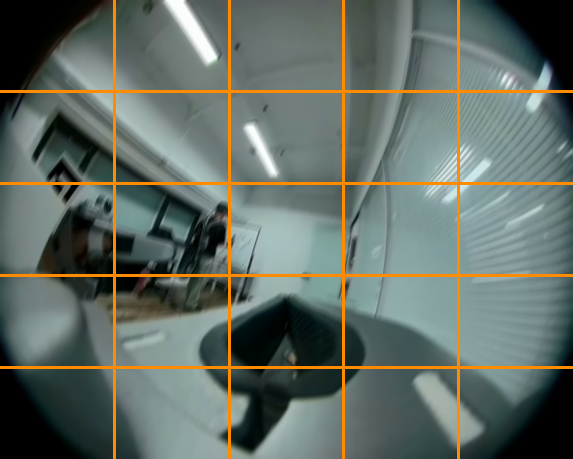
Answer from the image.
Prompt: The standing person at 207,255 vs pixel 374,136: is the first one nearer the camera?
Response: No

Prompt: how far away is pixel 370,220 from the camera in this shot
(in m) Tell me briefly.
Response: Around 1.55 m.

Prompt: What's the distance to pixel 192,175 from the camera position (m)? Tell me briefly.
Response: 2.45 m or so.

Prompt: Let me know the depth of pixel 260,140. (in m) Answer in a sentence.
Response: It's about 1.98 m away.

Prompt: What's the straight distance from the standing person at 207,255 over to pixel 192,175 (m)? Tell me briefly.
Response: approx 1.85 m

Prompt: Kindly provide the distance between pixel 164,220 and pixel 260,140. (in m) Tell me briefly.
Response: roughly 2.65 m

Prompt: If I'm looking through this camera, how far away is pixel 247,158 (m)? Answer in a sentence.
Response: It's roughly 3.25 m from the lens.

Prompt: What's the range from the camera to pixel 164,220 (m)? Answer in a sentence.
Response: The camera is 2.38 m from pixel 164,220.

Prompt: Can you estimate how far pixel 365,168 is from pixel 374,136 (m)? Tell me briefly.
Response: Around 0.64 m, point to point.

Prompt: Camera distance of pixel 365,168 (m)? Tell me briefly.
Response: Approximately 2.05 m.

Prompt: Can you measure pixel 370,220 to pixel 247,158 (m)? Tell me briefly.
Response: Roughly 3.23 m in a straight line.

